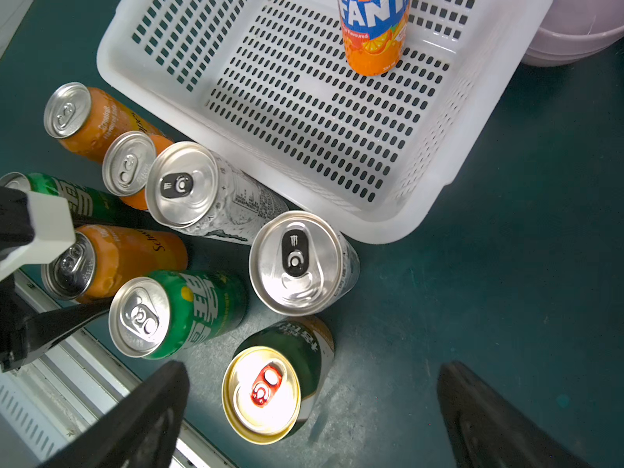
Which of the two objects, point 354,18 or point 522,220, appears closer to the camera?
point 354,18

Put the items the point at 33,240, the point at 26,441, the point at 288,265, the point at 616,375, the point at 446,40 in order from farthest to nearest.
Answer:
the point at 26,441
the point at 446,40
the point at 616,375
the point at 33,240
the point at 288,265

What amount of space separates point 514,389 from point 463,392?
8.80 inches

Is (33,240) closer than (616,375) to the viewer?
Yes

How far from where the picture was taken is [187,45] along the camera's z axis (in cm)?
30.3

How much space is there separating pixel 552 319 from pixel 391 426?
174 mm

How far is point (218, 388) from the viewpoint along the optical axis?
0.961ft

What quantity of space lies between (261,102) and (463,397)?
1.114 ft

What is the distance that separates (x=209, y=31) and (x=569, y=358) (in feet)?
1.611

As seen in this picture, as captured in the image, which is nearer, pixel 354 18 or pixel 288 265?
pixel 288 265

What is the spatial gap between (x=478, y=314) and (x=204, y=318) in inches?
9.92

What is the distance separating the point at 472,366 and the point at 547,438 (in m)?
0.218

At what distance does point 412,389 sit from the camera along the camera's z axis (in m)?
0.257

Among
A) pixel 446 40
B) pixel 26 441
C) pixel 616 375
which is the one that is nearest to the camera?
pixel 616 375

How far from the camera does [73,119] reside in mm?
238

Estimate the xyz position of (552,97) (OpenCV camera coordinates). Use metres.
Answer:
(0.248, -0.131, 0.273)

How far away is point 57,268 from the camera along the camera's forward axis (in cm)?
21.9

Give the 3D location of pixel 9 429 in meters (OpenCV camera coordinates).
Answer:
(-0.391, 0.235, 0.334)

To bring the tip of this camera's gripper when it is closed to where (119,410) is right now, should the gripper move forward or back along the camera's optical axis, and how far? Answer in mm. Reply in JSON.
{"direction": "back", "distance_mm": 30}

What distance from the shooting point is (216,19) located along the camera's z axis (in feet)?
1.026

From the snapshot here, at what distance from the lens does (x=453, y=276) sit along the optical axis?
0.265 m

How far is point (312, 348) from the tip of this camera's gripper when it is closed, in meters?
0.109

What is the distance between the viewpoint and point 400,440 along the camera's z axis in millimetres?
252

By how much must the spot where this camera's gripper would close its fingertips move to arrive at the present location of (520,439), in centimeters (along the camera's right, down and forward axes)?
(5.1, -0.4, -3.2)

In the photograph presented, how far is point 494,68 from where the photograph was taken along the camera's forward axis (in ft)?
0.598

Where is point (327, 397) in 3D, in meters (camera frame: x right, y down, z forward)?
(0.015, 0.155, 0.270)

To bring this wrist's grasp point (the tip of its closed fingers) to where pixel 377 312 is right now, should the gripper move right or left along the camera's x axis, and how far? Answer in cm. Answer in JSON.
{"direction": "right", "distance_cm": 6.9}
